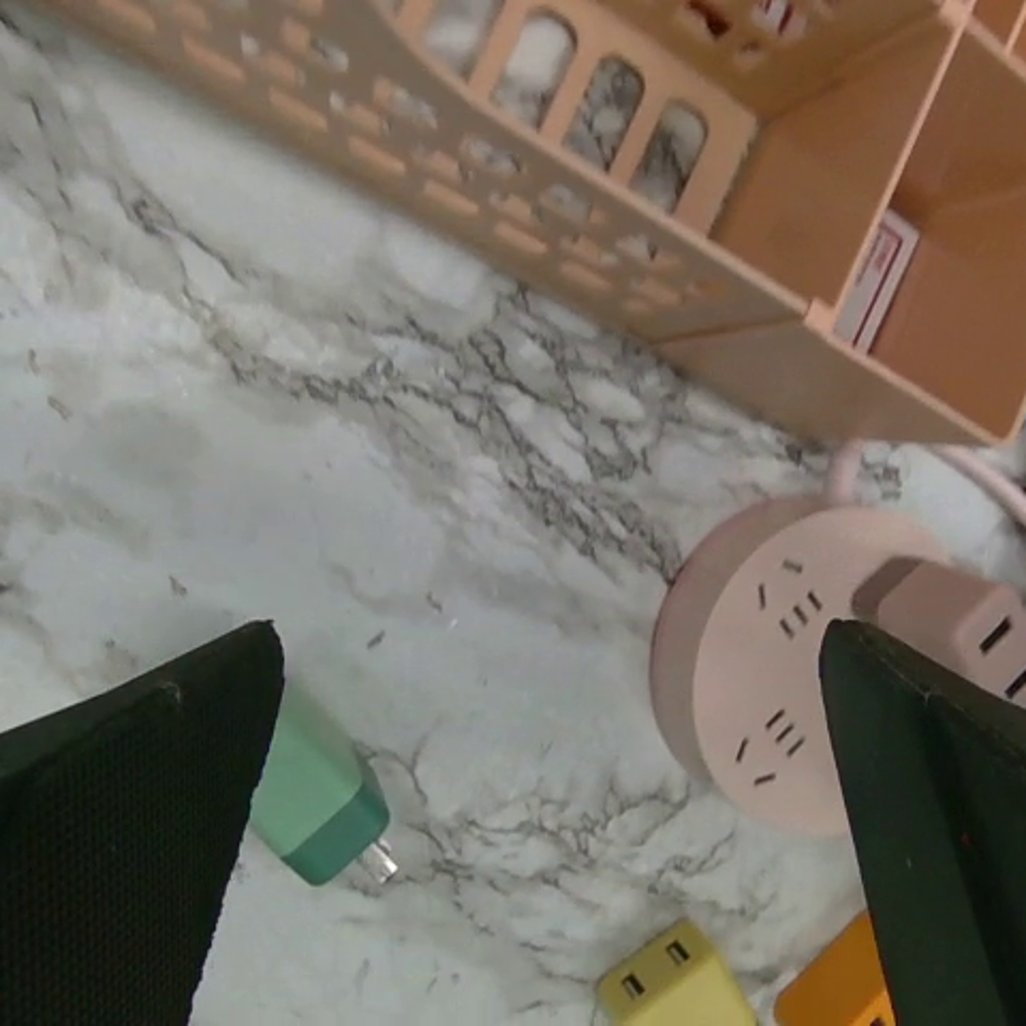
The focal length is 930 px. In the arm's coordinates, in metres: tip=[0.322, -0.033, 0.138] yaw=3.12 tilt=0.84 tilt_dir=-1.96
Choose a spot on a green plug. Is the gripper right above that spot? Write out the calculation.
Green plug: at (319, 817)
Where the gripper would land: (400, 543)
Offset right in the image ≈ -0.029 m
Offset up in the image ≈ -0.062 m
Image right, in the arm's axes = (cos(yaw), sin(yaw)) = (cos(3.12), sin(3.12)) = (-1.000, 0.022)
Image up, in the arm's axes = (-sin(yaw), cos(yaw)) = (-0.022, -1.000)
Move = offset right × image right + offset up × image up = -0.029 × (-1.000, 0.022) + (-0.062) × (-0.022, -1.000) = (0.030, 0.061) m
Goal = tip + move = (0.322, -0.033) + (0.030, 0.061) = (0.352, 0.028) m
Distance to move = √(0.030² + 0.061²) = 0.068 m
Lined up (within 0.02 m)? 0.068 ≥ 0.02, so no
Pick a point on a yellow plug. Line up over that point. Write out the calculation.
Yellow plug: at (653, 973)
Where the gripper would land: (400, 543)
Offset right in the image ≈ 0.075 m
Offset up in the image ≈ -0.142 m
Image right, in the arm's axes = (cos(yaw), sin(yaw)) = (cos(3.12), sin(3.12)) = (-1.000, 0.022)
Image up, in the arm's axes = (-sin(yaw), cos(yaw)) = (-0.022, -1.000)
Move = offset right × image right + offset up × image up = 0.075 × (-1.000, 0.022) + (-0.142) × (-0.022, -1.000) = (-0.072, 0.144) m
Goal = tip + move = (0.322, -0.033) + (-0.072, 0.144) = (0.250, 0.111) m
Distance to move = √((-0.072)² + 0.144²) = 0.161 m
Lined up already (within 0.02 m)? 0.161 ≥ 0.02, so no
